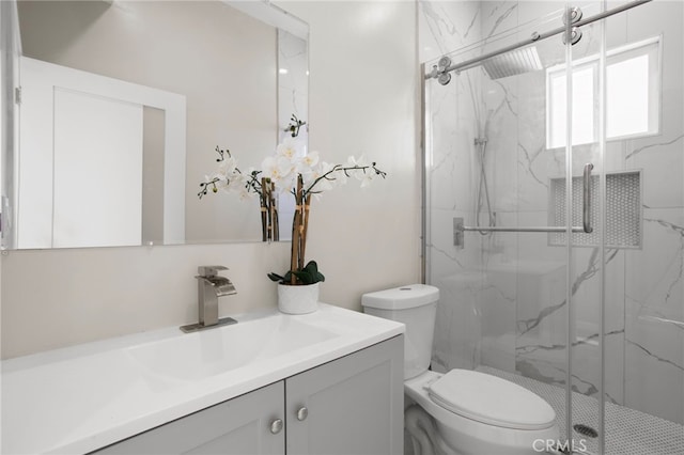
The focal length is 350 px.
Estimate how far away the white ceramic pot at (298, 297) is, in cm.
110.4
